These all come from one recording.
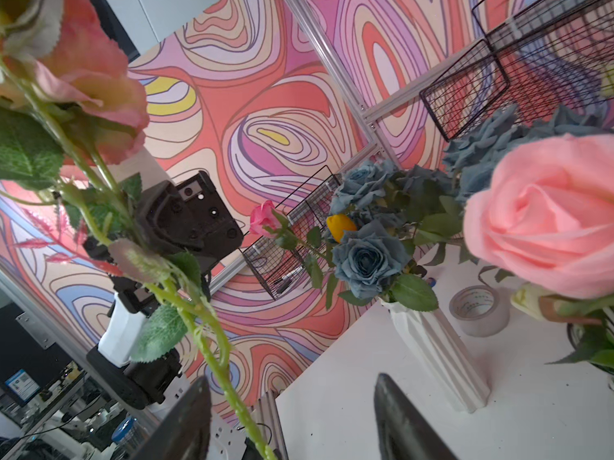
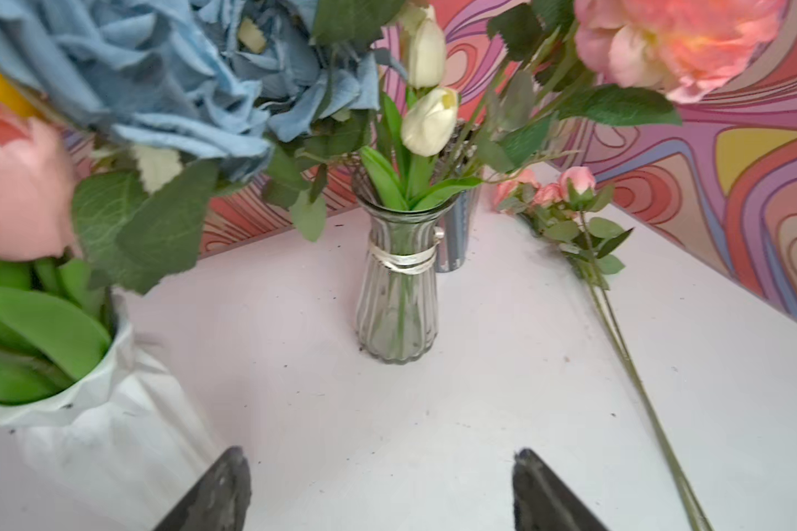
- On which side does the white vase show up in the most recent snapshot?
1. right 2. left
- 2
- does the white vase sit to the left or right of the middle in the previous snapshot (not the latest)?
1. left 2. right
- 2
